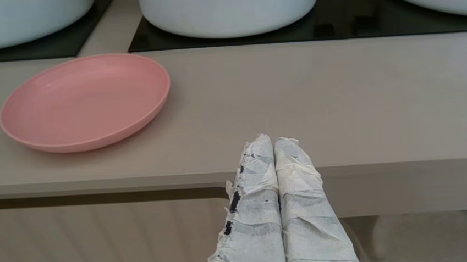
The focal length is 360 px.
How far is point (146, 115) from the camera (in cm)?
39.2
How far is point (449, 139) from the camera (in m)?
0.381
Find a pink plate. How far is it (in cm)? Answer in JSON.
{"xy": [85, 101], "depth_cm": 45.9}
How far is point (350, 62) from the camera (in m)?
0.495
